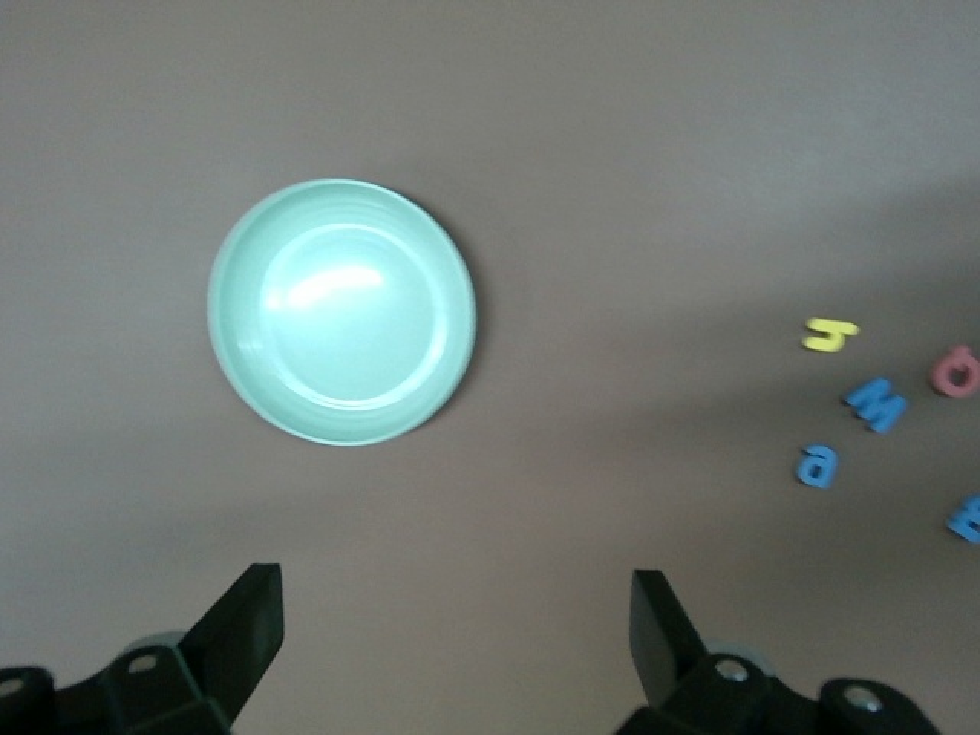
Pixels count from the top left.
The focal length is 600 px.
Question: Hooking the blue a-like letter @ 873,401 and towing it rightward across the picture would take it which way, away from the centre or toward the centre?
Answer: Away from the centre.

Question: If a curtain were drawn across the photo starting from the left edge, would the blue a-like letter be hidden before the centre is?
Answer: No.

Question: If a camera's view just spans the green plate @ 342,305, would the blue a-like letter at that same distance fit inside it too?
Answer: Yes.

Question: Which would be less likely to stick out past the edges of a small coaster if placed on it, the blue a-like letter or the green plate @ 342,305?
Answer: The blue a-like letter.

